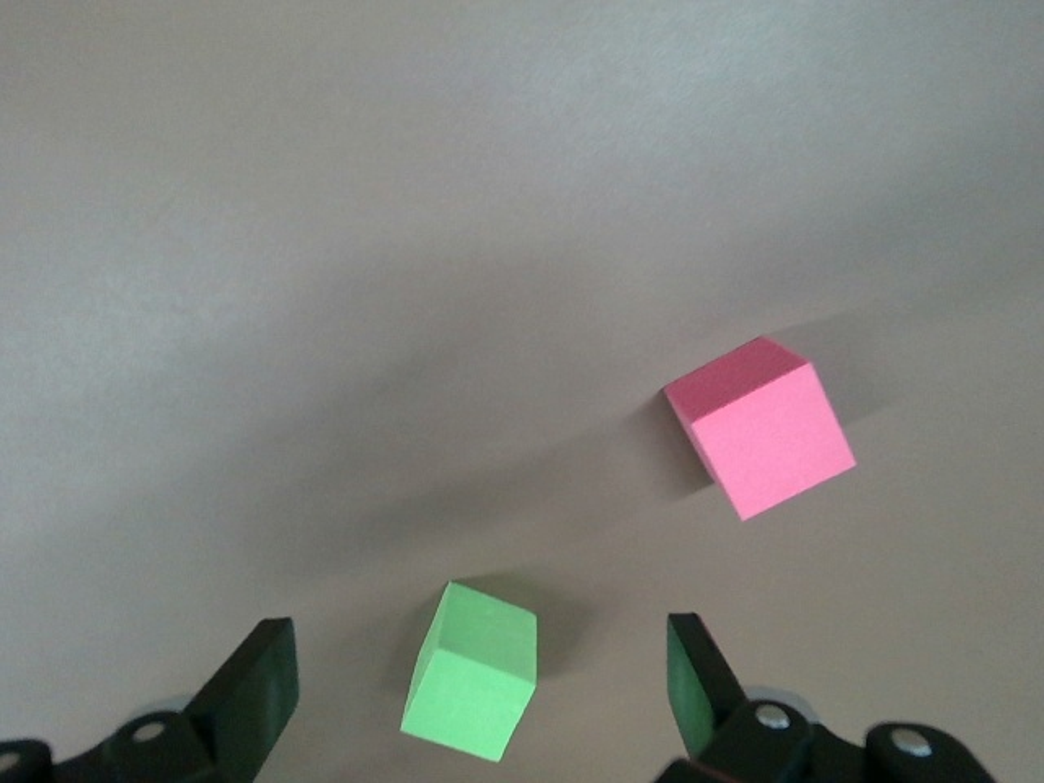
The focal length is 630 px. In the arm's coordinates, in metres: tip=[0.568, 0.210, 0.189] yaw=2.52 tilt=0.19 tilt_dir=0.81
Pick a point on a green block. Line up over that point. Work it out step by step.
Green block: pixel (473, 685)
Where the gripper would land: (512, 396)
Offset right in the image ≈ -0.020 m
Offset up in the image ≈ -0.141 m
Image right, in the arm's axes = (cos(yaw), sin(yaw)) = (cos(2.52), sin(2.52)) = (-0.813, 0.582)
Image up, in the arm's axes = (-sin(yaw), cos(yaw)) = (-0.582, -0.813)
Move = offset right × image right + offset up × image up = -0.020 × (-0.813, 0.582) + (-0.141) × (-0.582, -0.813) = (0.098, 0.103) m
Goal = tip + move = (0.568, 0.210) + (0.098, 0.103) = (0.666, 0.313) m
Length of the move = √(0.098² + 0.103²) = 0.142 m
Lined up before the move (within 0.02 m)? 0.142 ≥ 0.02, so no
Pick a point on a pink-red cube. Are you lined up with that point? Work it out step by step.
Pink-red cube: pixel (756, 415)
Where the gripper would land: (512, 396)
Offset right in the image ≈ 0.115 m
Offset up in the image ≈ 0.010 m (measured in the arm's xy plane; from this camera angle, the point appears below the landing spot)
Image right, in the arm's axes = (cos(yaw), sin(yaw)) = (cos(2.52), sin(2.52)) = (-0.813, 0.582)
Image up, in the arm's axes = (-sin(yaw), cos(yaw)) = (-0.582, -0.813)
Move = offset right × image right + offset up × image up = 0.115 × (-0.813, 0.582) + 0.010 × (-0.582, -0.813) = (-0.099, 0.059) m
Goal = tip + move = (0.568, 0.210) + (-0.099, 0.059) = (0.469, 0.269) m
Length of the move = √((-0.099)² + 0.059²) = 0.115 m
Lined up (within 0.02 m)? 0.115 ≥ 0.02, so no
